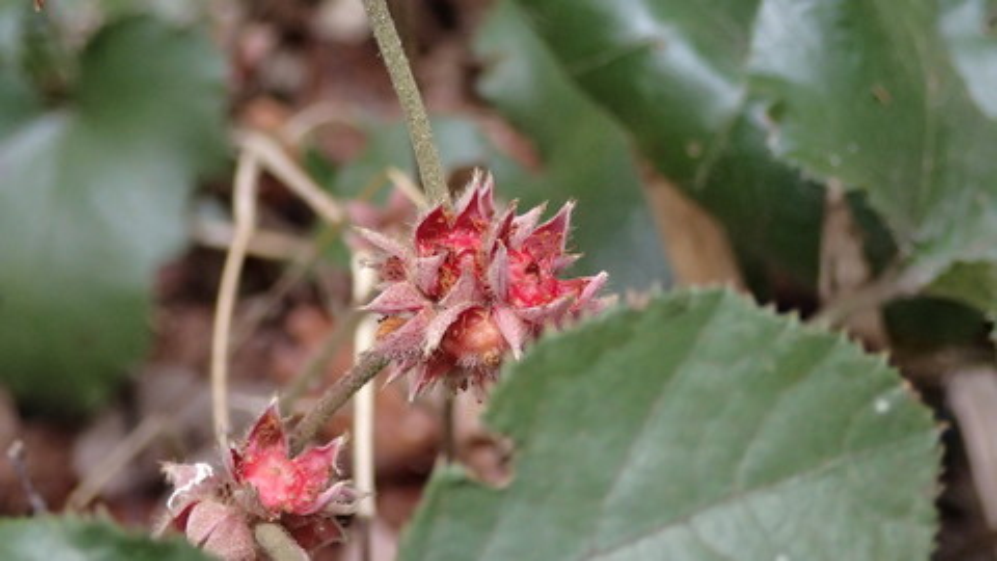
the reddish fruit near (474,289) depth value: 22.4 centimeters.
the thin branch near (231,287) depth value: 34.5 centimeters.
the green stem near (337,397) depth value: 23.3 centimeters.
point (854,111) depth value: 28.0 centimeters.
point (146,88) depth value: 38.1 centimeters.
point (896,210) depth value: 28.3 centimeters.
